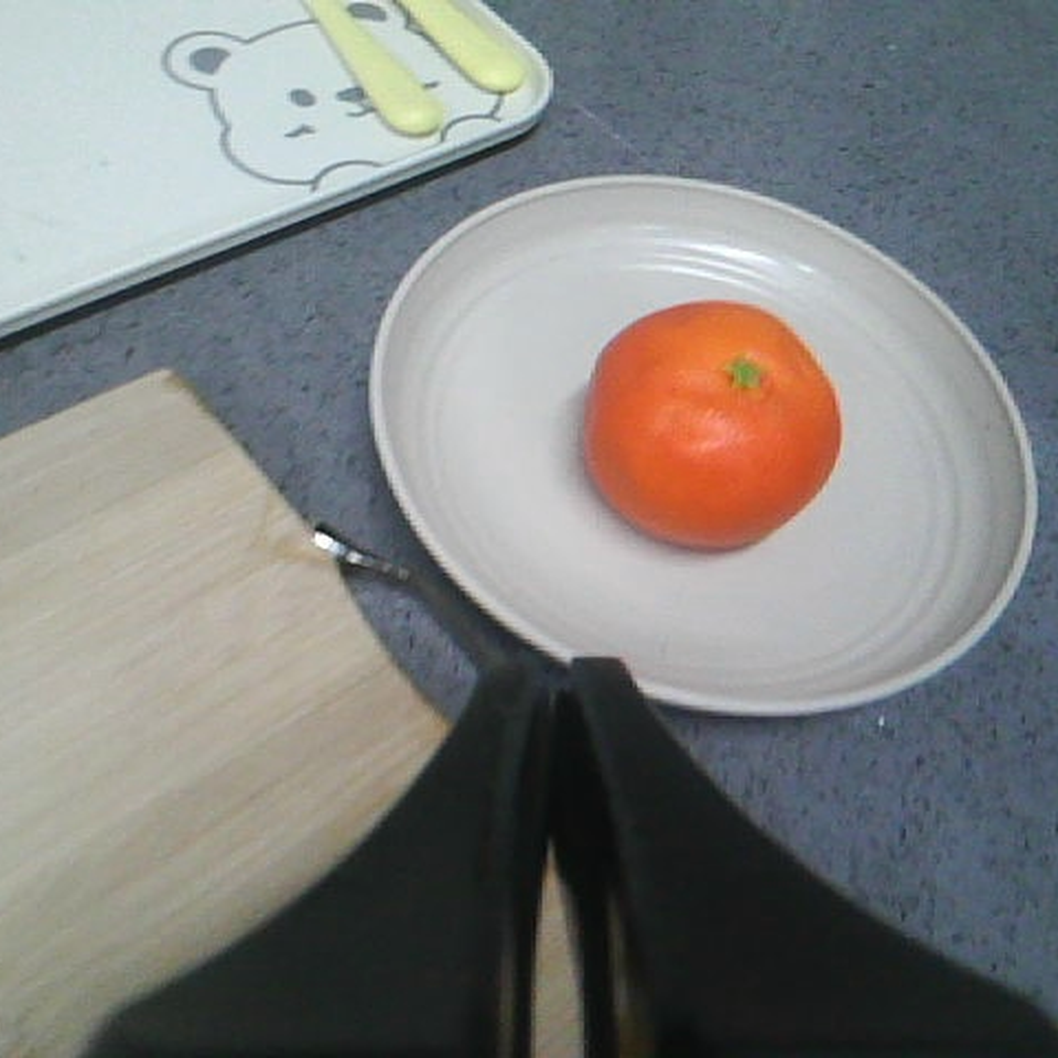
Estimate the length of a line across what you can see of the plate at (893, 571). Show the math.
True span ~ 19.4 cm
Opposite edges: (387, 314), (1021, 573)
Span in pixels = sqrt((1021 - 387)**2 + (573 - 314)**2) = 685 px
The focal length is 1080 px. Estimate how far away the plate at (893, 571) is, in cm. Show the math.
Depth = focal length * true span / span in pixels = 1080 * 19.4 / 685 = 30.6 cm
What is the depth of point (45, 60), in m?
0.390
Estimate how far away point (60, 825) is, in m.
0.235
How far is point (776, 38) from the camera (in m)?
0.483
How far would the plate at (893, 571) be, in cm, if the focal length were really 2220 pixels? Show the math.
Depth = focal length * true span / span in pixels = 2220 * 19.4 / 685 = 62.9 cm
